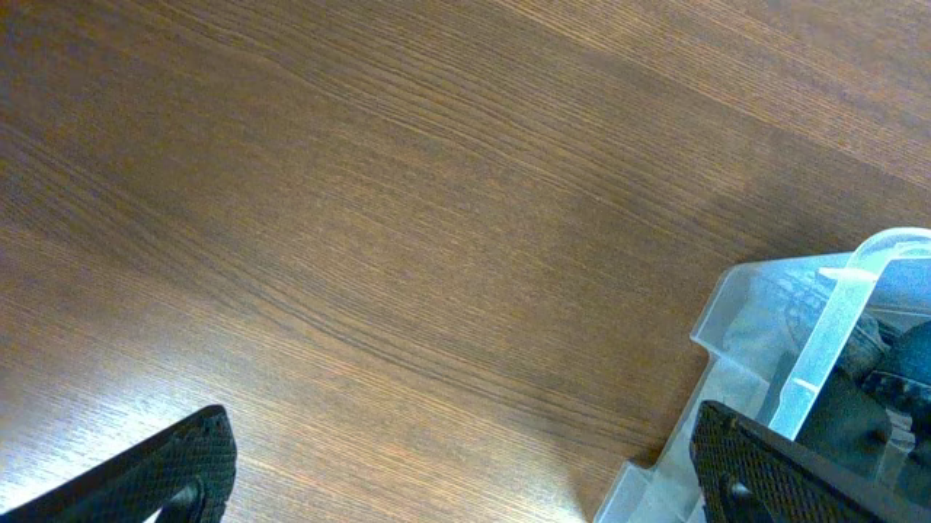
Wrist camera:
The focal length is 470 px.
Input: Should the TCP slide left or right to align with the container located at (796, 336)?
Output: right
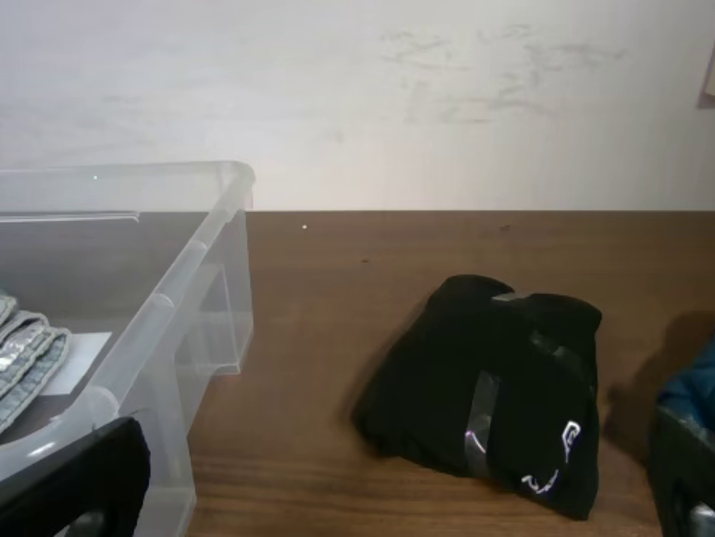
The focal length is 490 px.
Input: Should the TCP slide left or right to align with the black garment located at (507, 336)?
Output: right
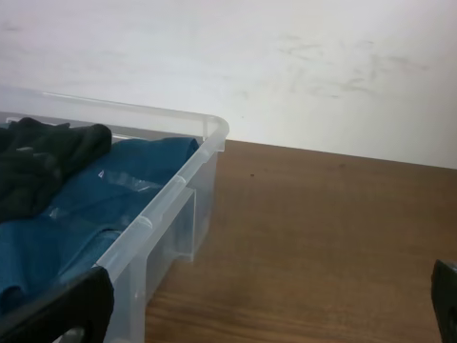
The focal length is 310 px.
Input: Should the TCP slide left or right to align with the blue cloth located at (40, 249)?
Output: left
